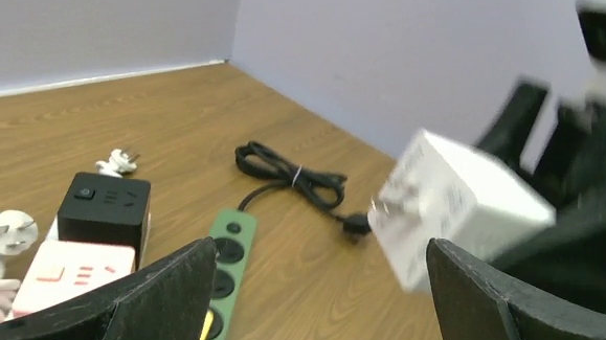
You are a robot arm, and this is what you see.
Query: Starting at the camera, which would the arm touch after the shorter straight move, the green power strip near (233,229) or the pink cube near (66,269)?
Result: the pink cube
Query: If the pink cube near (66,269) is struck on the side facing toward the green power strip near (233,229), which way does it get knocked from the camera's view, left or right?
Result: left
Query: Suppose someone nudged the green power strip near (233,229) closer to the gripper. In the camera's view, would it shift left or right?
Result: right
